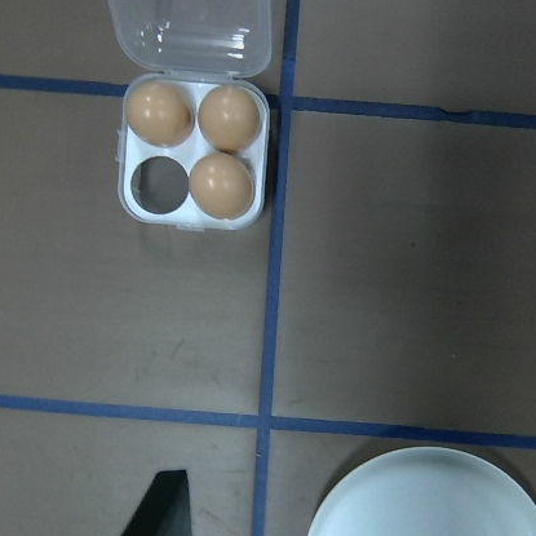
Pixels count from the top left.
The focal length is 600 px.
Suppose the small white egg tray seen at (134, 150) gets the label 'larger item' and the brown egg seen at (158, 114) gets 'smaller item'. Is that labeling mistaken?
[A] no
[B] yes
A
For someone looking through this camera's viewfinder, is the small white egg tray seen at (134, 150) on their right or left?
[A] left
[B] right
A
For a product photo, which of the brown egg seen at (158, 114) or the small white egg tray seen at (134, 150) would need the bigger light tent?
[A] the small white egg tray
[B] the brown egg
A
